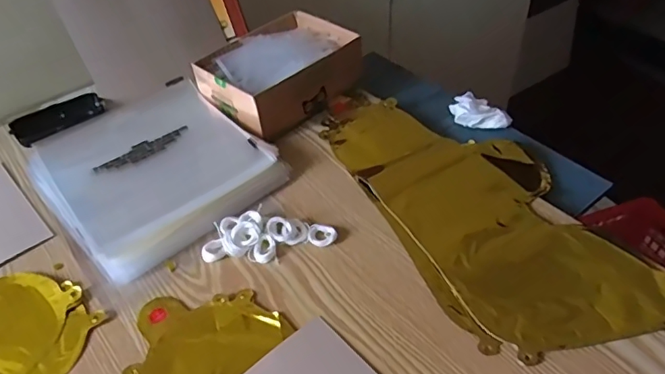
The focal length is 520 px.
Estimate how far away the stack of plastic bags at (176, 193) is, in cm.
58.3
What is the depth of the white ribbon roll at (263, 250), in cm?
50.1
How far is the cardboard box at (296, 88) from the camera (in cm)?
66.5
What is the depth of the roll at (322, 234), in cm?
51.1
